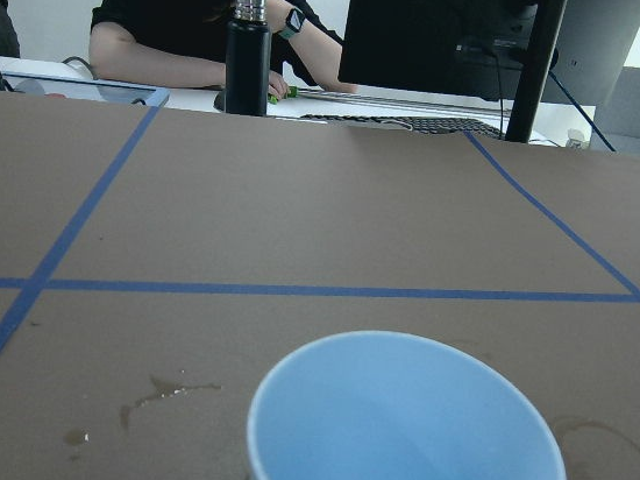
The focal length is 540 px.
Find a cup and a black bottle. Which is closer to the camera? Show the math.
Cup: at (406, 436), depth ≈ 18.2 cm
Black bottle: at (247, 56), depth ≈ 85.6 cm
Compare the depths: 18.2 < 85.6
Closer: cup
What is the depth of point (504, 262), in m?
0.41
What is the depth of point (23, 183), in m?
0.41
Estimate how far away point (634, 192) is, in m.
0.63
